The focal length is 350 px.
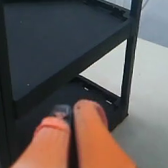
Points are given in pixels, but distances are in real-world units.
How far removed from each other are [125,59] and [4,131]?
25.9 cm

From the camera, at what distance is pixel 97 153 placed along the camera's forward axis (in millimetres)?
88

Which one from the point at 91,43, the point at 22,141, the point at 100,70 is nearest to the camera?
the point at 91,43

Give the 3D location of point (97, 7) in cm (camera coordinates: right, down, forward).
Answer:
(1.9, -10.7, 48.8)

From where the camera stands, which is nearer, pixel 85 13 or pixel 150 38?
pixel 85 13

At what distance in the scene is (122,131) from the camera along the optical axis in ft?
1.848

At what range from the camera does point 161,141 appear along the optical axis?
0.552 metres

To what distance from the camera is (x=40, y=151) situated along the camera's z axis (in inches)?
3.45

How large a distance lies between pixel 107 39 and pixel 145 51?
328mm

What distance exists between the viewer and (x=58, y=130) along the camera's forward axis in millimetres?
98

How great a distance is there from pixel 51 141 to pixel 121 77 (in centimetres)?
57.6

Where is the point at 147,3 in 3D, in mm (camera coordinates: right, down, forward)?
(156, -197, 853)

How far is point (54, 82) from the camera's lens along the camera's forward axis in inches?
13.98

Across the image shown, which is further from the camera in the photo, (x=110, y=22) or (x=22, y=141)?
(x=22, y=141)

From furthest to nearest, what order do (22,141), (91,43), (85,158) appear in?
(22,141)
(91,43)
(85,158)

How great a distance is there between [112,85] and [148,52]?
13.7cm

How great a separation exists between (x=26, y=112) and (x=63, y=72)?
6.2 centimetres

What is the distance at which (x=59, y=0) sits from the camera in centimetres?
50.3

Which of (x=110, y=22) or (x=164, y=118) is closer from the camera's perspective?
(x=110, y=22)

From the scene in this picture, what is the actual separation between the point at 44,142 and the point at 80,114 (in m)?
0.019

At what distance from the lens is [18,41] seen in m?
0.405

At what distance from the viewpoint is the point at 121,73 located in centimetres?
67.4

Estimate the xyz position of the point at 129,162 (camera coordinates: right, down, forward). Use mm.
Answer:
(10, 18, 86)
